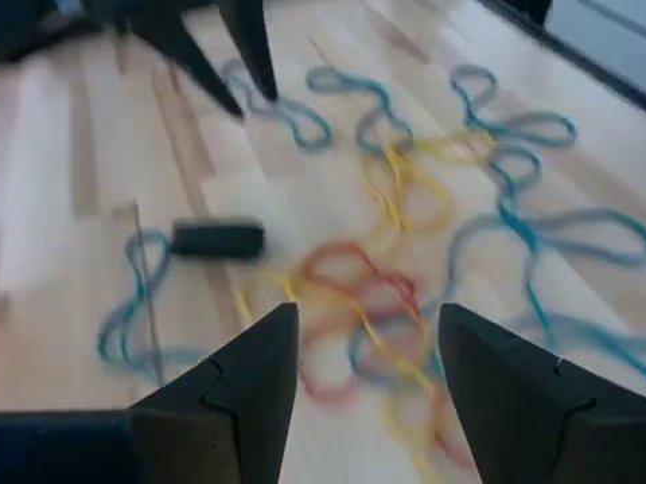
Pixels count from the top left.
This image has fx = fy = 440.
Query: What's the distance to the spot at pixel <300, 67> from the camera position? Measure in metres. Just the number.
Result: 0.389
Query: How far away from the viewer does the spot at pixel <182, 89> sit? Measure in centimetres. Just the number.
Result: 38.2
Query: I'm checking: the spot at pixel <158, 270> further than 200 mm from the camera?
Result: Yes.
